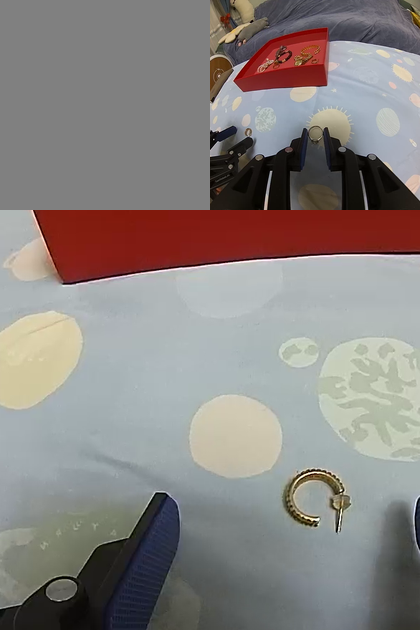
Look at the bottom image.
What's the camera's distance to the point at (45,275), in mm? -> Approximately 192mm.
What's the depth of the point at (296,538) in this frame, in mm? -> That's 124mm.
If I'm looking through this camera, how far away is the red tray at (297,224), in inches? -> It's about 6.5in away.
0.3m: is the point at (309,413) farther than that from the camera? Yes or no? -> no
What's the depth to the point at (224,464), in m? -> I'd estimate 0.138m.
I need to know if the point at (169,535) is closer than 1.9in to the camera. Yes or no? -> no
